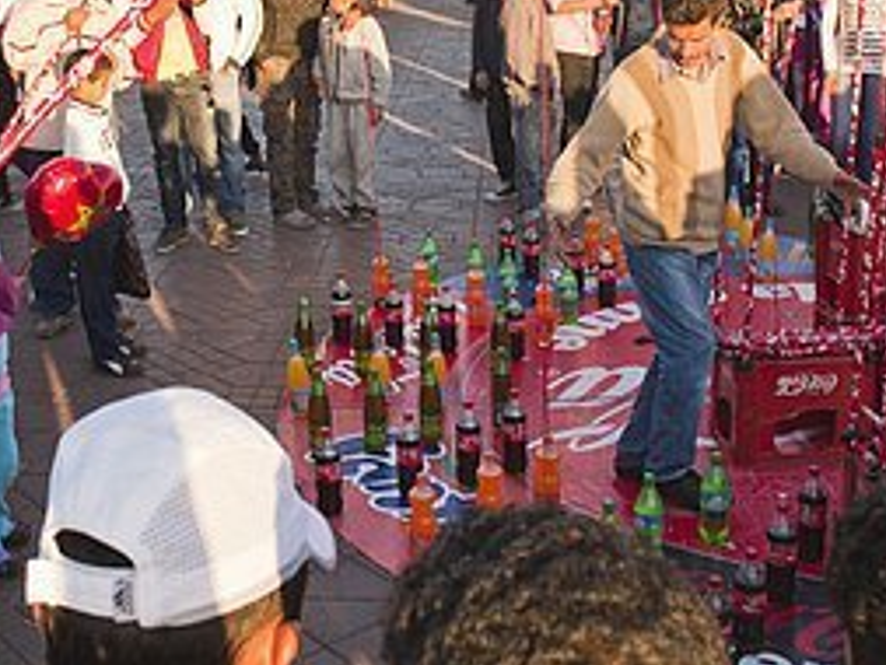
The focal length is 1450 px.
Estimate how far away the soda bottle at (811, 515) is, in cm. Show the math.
Endpoints: (816, 470), (811, 572)
Real size ~ 37.4 cm
Size in the image = sqrt((816 - 811)**2 + (572 - 470)**2) = 102 px
Distance = focal length * real size / size in the image = 1450 * 37.4 / 102 = 531.7 cm
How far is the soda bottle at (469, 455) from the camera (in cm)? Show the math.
Endpoints: (467, 408), (467, 492)
Real size ~ 35.2 cm
Size in the image = 492 - 408 = 84 px
Distance = focal length * real size / size in the image = 1450 * 35.2 / 84 = 607.6 cm
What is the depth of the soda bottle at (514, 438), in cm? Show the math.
Endpoints: (511, 398), (514, 476)
Real size ~ 33.6 cm
Size in the image = sqrt((514 - 511)**2 + (476 - 398)**2) = 78 px
Distance = focal length * real size / size in the image = 1450 * 33.6 / 78 = 624.6 cm
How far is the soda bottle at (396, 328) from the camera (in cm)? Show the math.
Endpoints: (396, 291), (396, 357)
Real size ~ 35.5 cm
Size in the image = 357 - 291 = 66 px
Distance = focal length * real size / size in the image = 1450 * 35.5 / 66 = 779.9 cm
